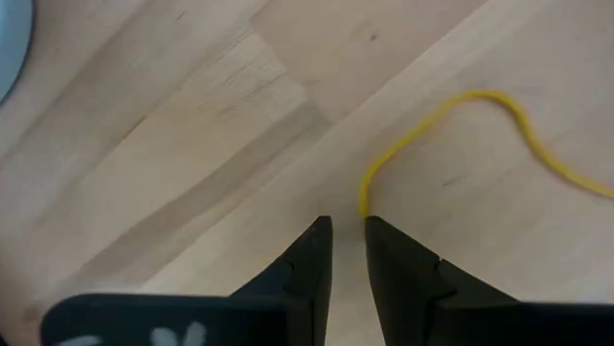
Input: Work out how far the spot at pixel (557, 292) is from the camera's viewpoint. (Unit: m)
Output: ~0.101 m
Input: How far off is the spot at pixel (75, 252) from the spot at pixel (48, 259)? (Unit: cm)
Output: ~1.3 cm
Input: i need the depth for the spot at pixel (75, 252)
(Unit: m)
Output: ~0.125 m
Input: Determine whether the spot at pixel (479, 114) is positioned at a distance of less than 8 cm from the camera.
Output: Nope
